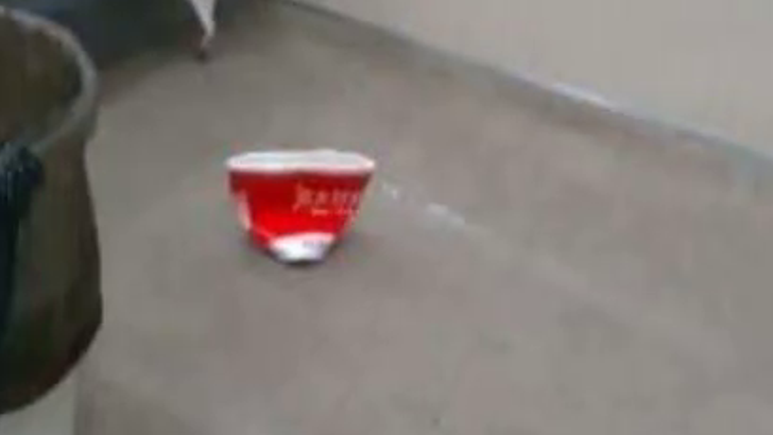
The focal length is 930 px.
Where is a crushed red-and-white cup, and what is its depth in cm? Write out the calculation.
Location: (293, 195)
Edges: (237, 207), (358, 207)
Size in the image = 358 - 237 = 121 px
Real size ≈ 13.1 cm
Distance from the camera = focal length · real size / size in the image = 930 · 13.1 / 121 = 100.7 cm
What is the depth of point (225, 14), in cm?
154.4
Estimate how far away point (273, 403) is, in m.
0.816
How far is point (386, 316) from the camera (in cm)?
93.6
